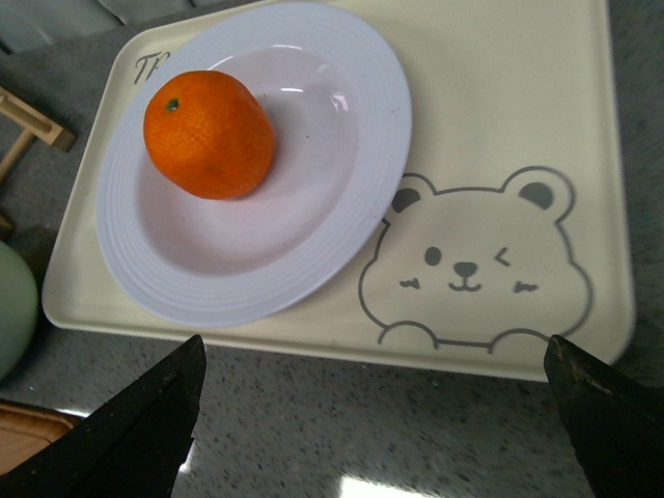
The remaining forward travel before the fingers are even with the orange is 149 millimeters.
The horizontal and vertical correction to target the orange is 75 millimeters to the left and 15 millimeters up.
Ignoring sideways offset, the plate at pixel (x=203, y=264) is ahead of the fingertips along the approach axis by 145 millimeters.
The left-right offset of the plate with respect to the end effector is 89 millimeters to the left.
